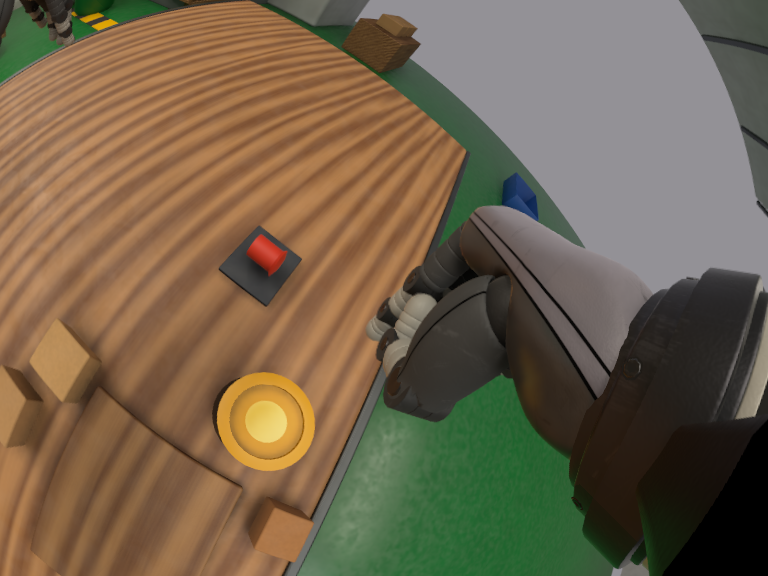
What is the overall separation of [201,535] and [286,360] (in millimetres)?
273

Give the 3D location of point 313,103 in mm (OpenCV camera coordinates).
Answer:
(-179, -470, 621)

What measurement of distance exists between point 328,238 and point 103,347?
397 millimetres

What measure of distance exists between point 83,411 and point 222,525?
0.215 meters

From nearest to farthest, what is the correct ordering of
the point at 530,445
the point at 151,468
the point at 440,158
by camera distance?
the point at 151,468
the point at 440,158
the point at 530,445

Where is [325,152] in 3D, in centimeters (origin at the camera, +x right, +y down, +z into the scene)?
(-12.7, -29.4, 57.4)

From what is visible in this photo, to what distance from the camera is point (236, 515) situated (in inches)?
9.94

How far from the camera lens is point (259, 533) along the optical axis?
0.226 metres

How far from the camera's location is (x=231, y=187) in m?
0.421

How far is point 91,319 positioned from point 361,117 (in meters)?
0.762

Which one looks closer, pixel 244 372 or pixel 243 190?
pixel 244 372

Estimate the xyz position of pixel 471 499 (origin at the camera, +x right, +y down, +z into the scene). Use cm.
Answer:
(51.0, 123.2, 132.5)

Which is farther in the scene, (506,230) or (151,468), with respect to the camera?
(151,468)

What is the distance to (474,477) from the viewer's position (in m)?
1.398

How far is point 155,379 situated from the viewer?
0.878 feet

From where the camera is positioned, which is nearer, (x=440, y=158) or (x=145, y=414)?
(x=145, y=414)

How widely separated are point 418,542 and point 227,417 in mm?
1468

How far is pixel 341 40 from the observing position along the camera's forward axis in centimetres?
265.5

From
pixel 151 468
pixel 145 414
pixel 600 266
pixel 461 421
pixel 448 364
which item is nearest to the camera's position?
pixel 600 266

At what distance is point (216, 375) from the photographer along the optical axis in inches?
12.47

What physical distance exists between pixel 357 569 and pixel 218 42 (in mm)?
2028

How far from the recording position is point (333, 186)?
549 mm

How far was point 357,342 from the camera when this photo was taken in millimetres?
452
